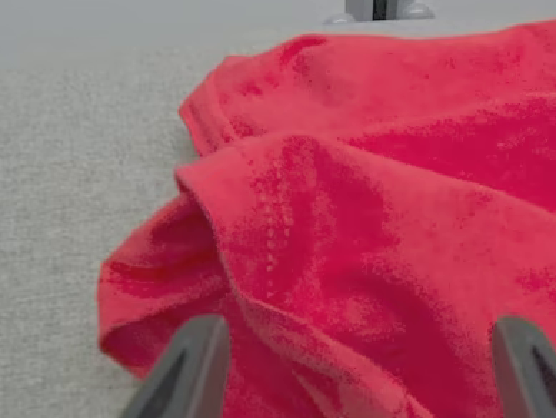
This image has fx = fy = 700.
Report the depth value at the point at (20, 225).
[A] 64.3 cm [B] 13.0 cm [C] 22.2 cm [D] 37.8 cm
C
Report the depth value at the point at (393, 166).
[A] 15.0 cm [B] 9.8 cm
A
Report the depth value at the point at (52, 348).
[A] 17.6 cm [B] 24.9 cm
A
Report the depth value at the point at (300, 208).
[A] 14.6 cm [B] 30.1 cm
A
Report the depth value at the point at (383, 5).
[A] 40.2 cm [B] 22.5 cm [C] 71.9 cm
C
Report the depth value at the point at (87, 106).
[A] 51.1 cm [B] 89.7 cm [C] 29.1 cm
C
